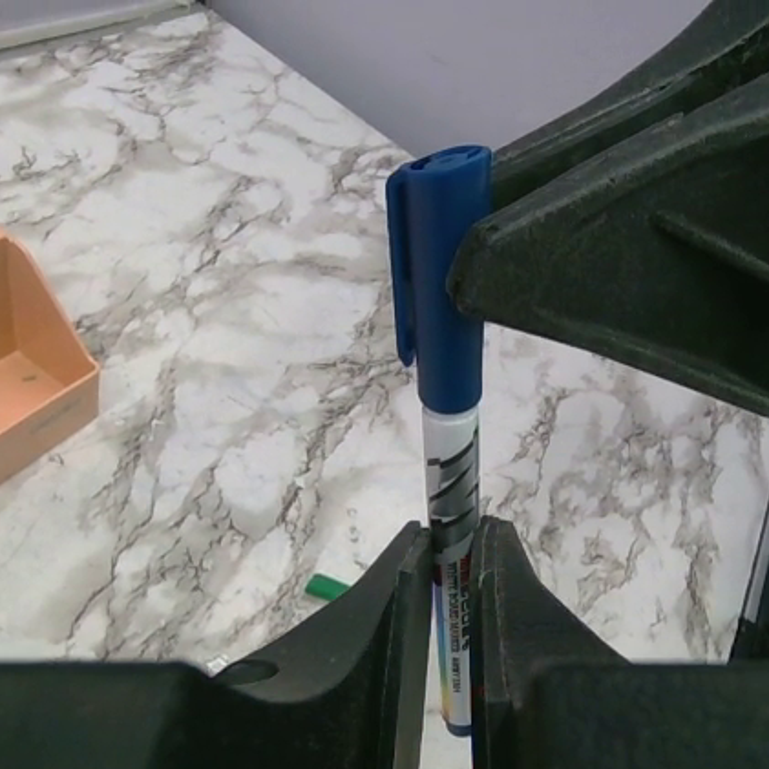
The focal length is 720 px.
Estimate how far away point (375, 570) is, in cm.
11.4
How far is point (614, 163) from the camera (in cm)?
10.6
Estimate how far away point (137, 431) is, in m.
0.42
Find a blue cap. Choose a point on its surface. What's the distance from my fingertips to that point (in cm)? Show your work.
Where the fingertips would meet: pixel (454, 537), depth ≈ 14.9 cm
Blue cap: pixel (439, 192), depth ≈ 10.6 cm
Ahead = object depth − fingertip depth = 10.6 − 14.9 = -4.3 cm
Right of the fingertips ≈ 0.0 cm
Down from the fingertips ≈ -5.6 cm
Distance = √(ahead² + right² + down²) = √((-4.3)² + 0.0² + (-5.6)²) = 7.1 cm
